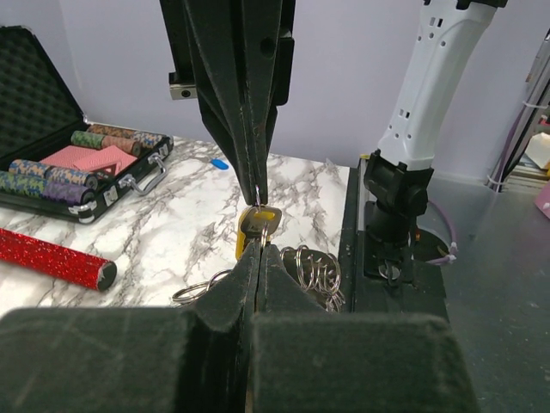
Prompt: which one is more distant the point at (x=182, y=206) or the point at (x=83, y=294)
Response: the point at (x=182, y=206)

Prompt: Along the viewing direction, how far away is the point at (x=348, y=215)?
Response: approximately 24.0 in

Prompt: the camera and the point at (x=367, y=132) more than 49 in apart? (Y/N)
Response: N

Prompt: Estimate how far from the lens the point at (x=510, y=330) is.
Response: approximately 16.6 in

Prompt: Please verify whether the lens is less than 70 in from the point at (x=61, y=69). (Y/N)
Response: Y

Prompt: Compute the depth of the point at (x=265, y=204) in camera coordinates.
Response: approximately 7.6 in

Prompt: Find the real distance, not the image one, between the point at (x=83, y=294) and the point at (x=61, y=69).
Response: approximately 25.7 in

